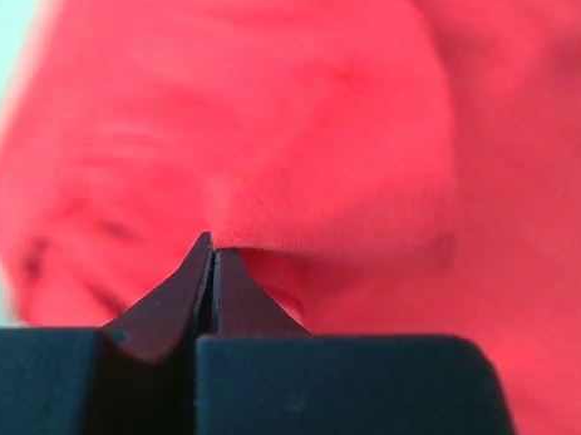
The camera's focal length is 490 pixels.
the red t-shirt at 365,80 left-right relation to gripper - Right.
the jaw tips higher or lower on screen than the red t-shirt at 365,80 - Lower.
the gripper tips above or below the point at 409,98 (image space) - Below.
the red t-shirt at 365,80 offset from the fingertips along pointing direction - 2.9 in.
